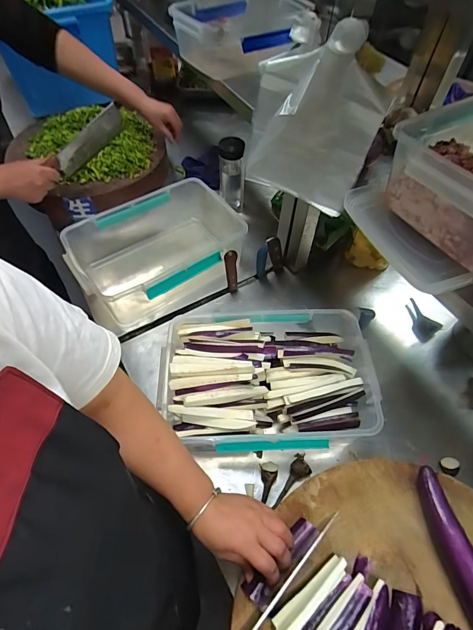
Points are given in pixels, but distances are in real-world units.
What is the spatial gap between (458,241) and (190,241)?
0.656m

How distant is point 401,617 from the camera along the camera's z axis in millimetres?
466

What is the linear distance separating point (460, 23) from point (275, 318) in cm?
57.8

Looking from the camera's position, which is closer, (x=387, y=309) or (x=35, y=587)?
(x=35, y=587)

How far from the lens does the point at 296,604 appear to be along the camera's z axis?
0.468 m

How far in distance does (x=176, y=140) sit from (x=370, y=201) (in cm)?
69.9

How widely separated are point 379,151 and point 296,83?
0.628ft

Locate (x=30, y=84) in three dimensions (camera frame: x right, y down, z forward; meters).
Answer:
(-0.615, -0.689, 1.060)

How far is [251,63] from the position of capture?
30.76 inches

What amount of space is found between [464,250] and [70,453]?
1.674 feet

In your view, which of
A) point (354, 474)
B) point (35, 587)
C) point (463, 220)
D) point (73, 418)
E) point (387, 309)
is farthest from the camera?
point (387, 309)

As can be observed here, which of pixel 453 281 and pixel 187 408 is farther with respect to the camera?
pixel 187 408

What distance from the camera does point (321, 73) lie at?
549mm

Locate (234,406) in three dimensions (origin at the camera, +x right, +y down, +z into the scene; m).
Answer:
(-0.004, 0.160, 0.623)

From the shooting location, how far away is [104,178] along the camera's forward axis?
3.199 feet

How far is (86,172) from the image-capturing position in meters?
0.956

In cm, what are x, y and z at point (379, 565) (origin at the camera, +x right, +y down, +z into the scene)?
(20.3, 35.8, 50.6)

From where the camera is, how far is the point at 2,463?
195 millimetres

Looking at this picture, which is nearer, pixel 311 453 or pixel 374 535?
pixel 374 535

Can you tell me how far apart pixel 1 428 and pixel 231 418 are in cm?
43.9

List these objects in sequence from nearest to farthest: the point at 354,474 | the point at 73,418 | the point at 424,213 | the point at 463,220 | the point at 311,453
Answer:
1. the point at 73,418
2. the point at 463,220
3. the point at 424,213
4. the point at 354,474
5. the point at 311,453

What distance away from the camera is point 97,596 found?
0.213m

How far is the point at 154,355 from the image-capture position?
785 millimetres
